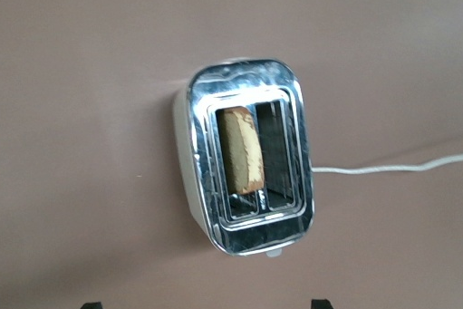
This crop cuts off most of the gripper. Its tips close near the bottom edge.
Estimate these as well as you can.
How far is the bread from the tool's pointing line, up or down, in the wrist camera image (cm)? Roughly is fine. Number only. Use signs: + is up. 8
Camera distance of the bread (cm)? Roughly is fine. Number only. 41
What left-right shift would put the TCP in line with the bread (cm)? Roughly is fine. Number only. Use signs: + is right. 2
